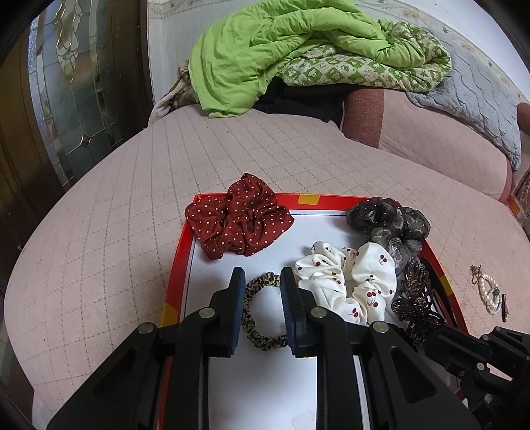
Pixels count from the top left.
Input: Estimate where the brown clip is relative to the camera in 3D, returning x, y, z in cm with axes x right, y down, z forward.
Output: (12.9, 7.1, 12.8)
